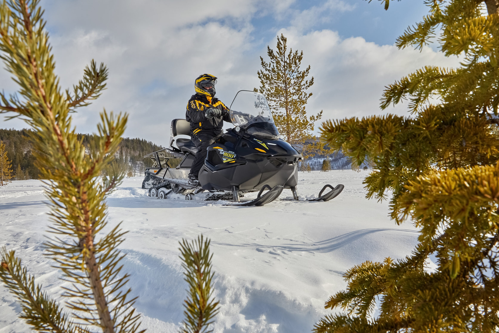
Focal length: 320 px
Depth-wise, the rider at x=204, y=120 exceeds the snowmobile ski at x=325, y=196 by 0.52 metres.
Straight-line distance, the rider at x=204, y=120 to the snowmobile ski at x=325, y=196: 1.69 metres.
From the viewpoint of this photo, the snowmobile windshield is 3.92 metres away.
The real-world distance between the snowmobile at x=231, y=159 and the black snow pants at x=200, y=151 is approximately 0.58 metres.
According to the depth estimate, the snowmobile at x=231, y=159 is 3.58 metres from the camera.
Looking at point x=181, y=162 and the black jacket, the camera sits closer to the black jacket.
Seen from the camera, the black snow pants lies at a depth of 3.98 metres.
